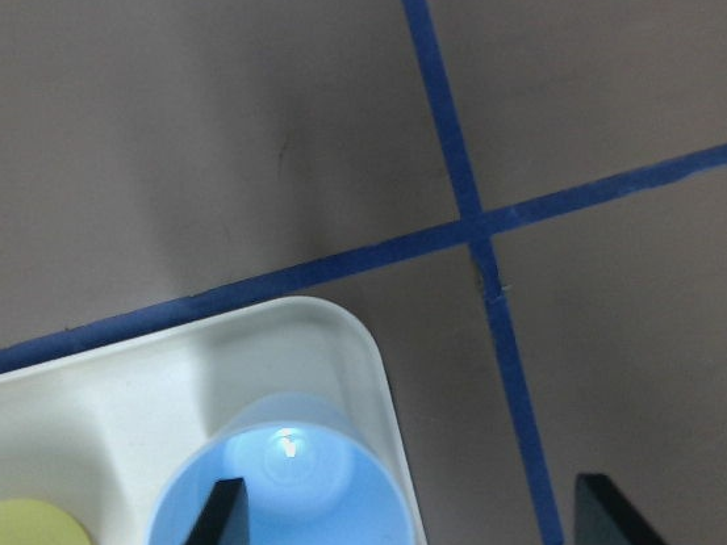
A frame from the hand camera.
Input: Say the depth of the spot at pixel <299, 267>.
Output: 25.2 centimetres.
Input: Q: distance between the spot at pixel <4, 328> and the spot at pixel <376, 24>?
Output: 19.3 centimetres.
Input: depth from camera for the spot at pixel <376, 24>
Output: 25.0 centimetres.
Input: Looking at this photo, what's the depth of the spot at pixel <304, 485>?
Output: 25.3 centimetres.
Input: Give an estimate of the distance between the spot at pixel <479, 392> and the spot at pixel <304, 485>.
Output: 8.4 centimetres.
